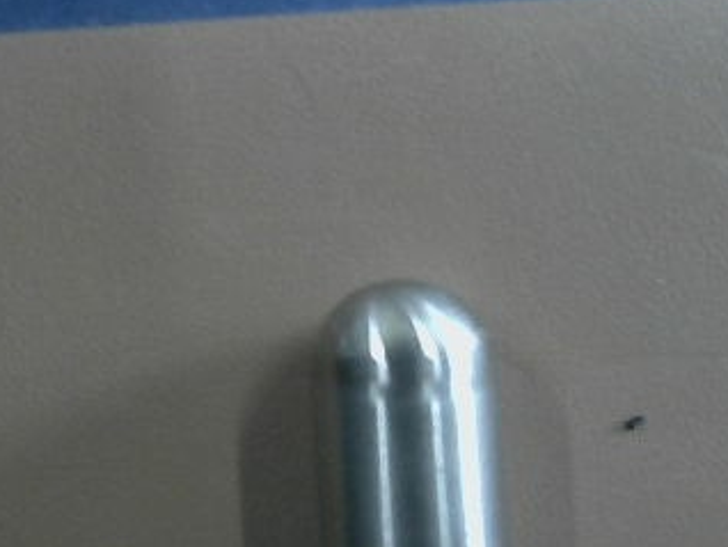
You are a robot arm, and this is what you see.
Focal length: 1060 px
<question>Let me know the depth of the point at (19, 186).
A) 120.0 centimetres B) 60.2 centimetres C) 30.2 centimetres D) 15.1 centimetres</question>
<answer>D) 15.1 centimetres</answer>
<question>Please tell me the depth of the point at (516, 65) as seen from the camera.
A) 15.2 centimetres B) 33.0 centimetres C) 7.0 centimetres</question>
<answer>A) 15.2 centimetres</answer>
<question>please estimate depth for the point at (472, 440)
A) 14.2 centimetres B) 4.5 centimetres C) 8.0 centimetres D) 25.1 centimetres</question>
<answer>A) 14.2 centimetres</answer>
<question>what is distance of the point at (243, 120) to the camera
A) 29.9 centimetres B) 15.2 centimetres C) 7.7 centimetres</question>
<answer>B) 15.2 centimetres</answer>
